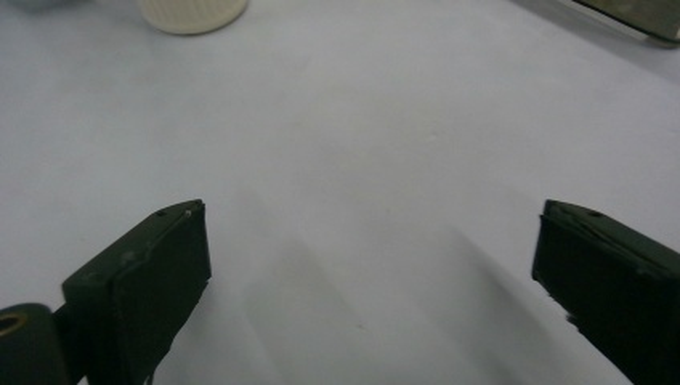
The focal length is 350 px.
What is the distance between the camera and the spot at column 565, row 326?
Roughly 10.3cm
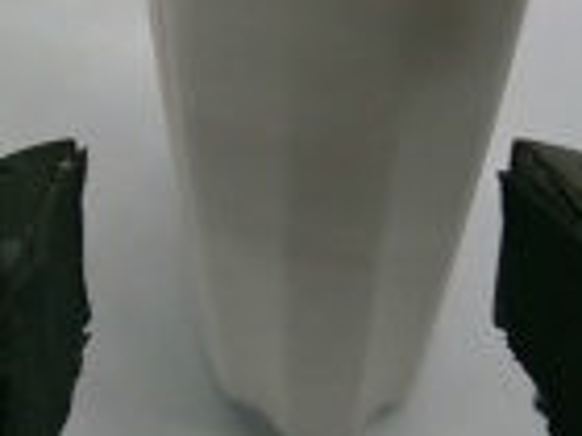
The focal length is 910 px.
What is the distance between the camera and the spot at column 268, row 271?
Roughly 14.2cm
